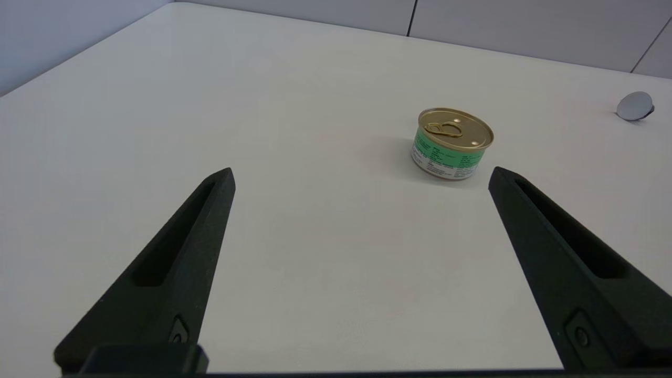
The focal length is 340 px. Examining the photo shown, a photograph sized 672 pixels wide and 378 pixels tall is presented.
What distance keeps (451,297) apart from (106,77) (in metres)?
0.41

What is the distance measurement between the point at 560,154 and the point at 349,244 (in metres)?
0.27

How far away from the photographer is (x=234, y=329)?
0.18 meters

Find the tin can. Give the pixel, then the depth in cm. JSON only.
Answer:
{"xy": [454, 143], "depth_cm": 28.4}

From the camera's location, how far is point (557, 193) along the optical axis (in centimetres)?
30.6

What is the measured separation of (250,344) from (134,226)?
0.12 m

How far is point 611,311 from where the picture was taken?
6.7cm

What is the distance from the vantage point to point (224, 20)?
0.55m

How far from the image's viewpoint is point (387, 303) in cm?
20.2

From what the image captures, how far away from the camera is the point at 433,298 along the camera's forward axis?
208 mm

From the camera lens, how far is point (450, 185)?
0.29 m

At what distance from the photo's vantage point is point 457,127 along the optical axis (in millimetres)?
301

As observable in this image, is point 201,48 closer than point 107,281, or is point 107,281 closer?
point 107,281

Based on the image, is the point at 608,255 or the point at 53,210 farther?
the point at 53,210

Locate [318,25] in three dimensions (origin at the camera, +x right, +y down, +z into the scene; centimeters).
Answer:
(-3.9, -29.2, 58.6)

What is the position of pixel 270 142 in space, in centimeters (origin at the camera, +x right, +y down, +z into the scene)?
(-6.5, -4.7, 31.1)

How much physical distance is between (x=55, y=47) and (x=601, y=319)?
519mm

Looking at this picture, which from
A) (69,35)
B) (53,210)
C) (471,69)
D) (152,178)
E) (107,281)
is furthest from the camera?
(471,69)
